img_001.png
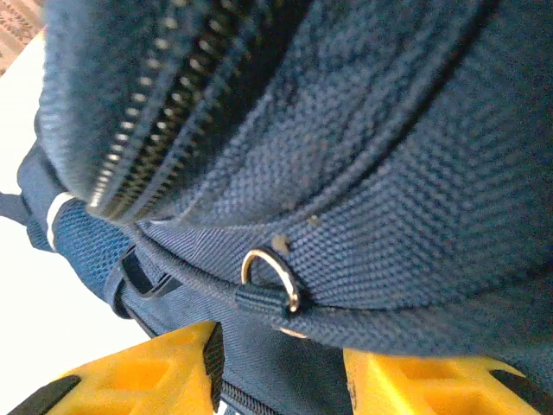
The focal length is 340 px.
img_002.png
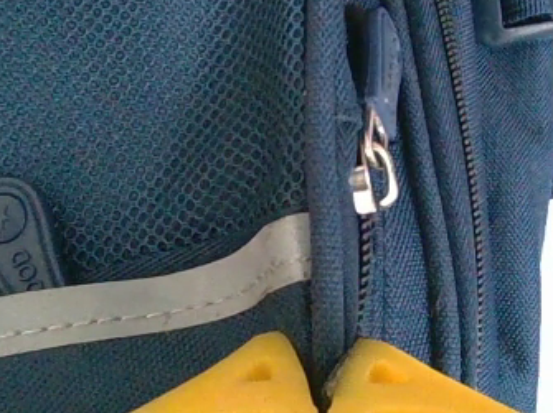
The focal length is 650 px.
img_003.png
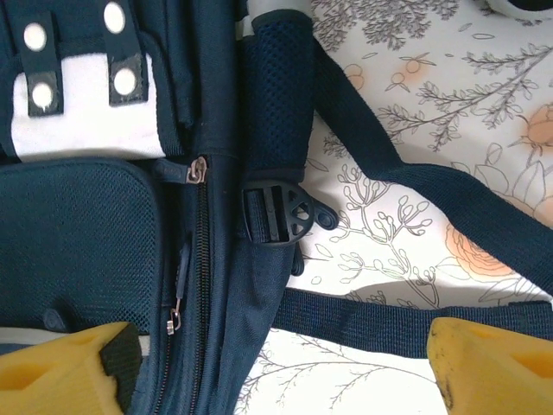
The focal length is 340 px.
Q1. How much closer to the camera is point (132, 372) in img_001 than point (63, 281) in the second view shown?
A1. 5.3 centimeters

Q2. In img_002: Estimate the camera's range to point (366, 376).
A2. ~8.2 centimeters

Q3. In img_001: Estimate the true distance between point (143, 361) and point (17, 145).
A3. ~39.2 centimeters

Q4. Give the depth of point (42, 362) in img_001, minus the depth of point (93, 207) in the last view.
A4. 5.0 centimeters

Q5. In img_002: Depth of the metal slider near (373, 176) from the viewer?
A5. ~10.9 centimeters

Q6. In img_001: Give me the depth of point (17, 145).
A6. ~35.6 centimeters

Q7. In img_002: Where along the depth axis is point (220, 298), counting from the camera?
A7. ~11.7 centimeters

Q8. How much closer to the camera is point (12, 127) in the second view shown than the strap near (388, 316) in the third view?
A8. 4.8 centimeters

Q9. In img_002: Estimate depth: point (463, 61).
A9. ~13.6 centimeters

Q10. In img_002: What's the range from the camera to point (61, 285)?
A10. ~12.2 centimeters

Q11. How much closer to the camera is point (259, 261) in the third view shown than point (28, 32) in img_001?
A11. 35.0 centimeters

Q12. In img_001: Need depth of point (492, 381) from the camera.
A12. ~5.9 centimeters

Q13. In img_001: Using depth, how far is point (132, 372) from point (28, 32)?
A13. ~64.7 centimeters

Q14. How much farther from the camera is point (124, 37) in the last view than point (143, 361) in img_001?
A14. 10.6 centimeters

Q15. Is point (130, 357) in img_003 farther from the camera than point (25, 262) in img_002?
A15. no

